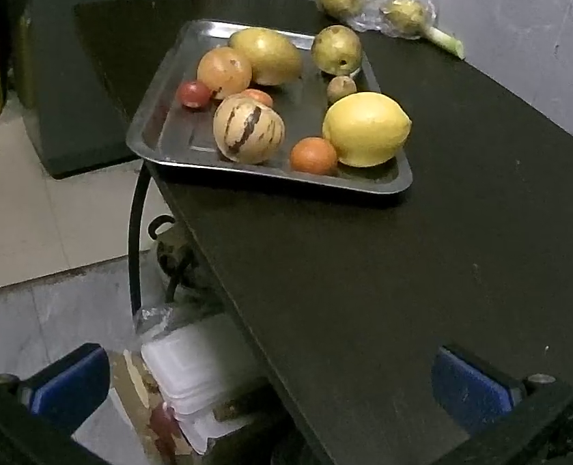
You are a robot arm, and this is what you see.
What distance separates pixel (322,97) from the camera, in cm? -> 47.2 cm
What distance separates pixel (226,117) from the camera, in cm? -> 33.1 cm
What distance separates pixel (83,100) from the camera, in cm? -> 132.1 cm
